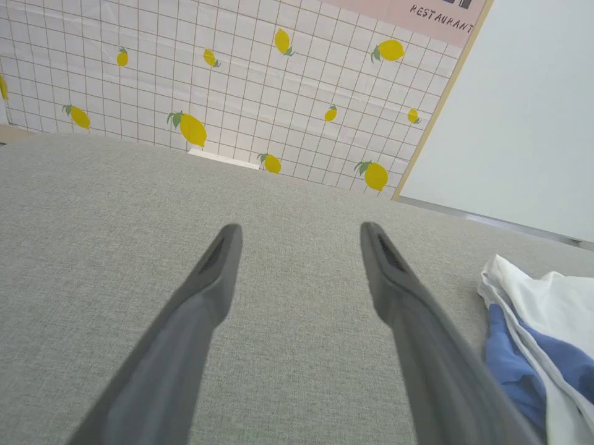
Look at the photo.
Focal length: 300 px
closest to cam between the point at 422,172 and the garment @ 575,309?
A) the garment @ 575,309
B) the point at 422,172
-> A)
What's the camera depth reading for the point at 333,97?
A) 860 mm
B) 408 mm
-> A)
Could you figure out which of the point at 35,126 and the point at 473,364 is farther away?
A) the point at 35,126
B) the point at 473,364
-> A)
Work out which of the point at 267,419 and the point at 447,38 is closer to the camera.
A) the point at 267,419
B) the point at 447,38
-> A)
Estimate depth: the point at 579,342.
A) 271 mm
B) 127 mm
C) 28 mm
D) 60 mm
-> A)
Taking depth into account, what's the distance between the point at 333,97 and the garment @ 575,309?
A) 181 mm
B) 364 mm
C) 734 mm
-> C)
